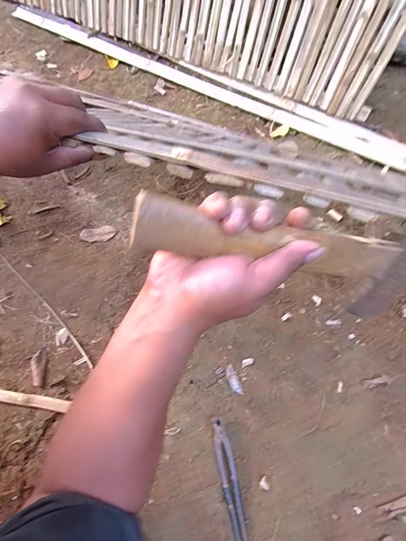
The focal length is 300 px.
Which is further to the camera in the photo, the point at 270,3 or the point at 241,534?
the point at 270,3

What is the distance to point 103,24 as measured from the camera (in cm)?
136.6

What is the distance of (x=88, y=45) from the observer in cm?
133.3

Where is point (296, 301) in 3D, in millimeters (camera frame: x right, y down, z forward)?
(238, 82, 769)

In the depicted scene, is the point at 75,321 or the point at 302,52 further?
the point at 302,52

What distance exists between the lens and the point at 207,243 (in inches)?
8.50

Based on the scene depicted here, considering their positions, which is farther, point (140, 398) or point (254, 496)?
point (254, 496)

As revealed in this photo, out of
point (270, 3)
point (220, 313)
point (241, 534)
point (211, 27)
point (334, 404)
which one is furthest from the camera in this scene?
point (211, 27)

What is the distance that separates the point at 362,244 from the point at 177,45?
1387 millimetres

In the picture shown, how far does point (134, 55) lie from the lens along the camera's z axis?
131.5 centimetres

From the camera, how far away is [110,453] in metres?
0.228

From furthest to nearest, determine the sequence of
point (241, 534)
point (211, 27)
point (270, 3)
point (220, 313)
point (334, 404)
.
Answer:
1. point (211, 27)
2. point (270, 3)
3. point (334, 404)
4. point (241, 534)
5. point (220, 313)

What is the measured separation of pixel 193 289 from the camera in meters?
0.212

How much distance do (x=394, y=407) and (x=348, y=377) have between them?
0.363 feet

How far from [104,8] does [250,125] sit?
2.877 ft

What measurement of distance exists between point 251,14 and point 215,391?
4.238ft

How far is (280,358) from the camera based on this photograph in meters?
0.694

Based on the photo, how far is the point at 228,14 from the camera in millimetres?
1175

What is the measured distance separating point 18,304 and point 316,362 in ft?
2.437

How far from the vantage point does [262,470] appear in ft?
1.886

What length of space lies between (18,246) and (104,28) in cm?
115.2

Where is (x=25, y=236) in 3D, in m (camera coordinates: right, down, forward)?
(-0.506, -0.095, 0.824)

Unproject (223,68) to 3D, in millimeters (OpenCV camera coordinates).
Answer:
(79, -803, 1255)
